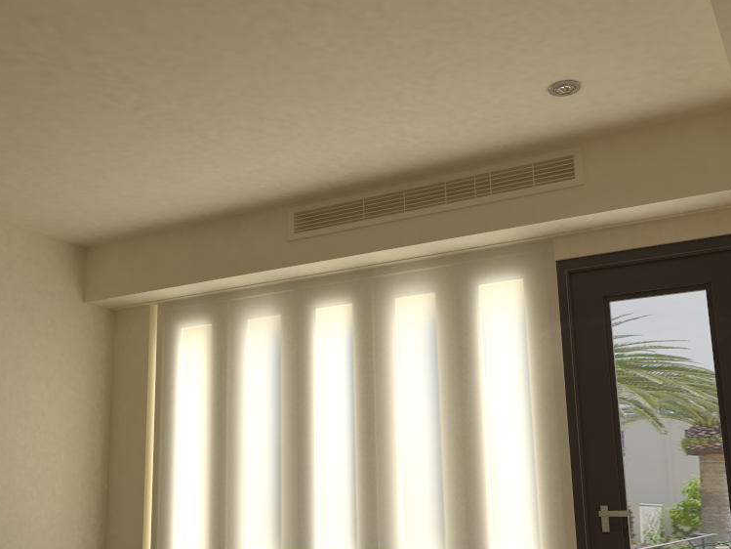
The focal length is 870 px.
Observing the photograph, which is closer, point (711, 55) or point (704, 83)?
point (711, 55)

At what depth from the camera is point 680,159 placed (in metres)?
4.28

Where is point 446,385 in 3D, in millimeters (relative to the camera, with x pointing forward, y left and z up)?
(4934, -463, -634)

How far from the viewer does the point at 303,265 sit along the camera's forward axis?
17.3 ft

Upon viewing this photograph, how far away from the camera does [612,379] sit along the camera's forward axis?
455 cm

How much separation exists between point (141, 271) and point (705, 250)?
3579 millimetres

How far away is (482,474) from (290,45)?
2.53 meters

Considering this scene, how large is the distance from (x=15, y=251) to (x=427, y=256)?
271 centimetres

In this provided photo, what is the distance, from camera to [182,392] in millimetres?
5870

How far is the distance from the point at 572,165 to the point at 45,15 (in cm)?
275

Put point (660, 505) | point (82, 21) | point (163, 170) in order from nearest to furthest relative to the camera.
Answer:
point (82, 21) → point (660, 505) → point (163, 170)

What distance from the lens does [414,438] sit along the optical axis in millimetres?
4962

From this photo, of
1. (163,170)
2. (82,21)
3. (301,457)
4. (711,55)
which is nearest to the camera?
(82,21)

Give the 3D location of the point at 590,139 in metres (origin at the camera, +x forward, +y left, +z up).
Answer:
(4.53, -1.17, 0.70)

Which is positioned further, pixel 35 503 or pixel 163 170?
pixel 35 503

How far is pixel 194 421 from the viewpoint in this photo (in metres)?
5.76

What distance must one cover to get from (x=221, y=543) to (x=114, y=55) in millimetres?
3222

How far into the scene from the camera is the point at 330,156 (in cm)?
467

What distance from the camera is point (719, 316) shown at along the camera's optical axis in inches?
171

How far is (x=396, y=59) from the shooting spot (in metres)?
3.66

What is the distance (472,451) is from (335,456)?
0.89m

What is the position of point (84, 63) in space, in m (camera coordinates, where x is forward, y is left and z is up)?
(3.63, 1.17, 0.87)

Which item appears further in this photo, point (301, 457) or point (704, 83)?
point (301, 457)
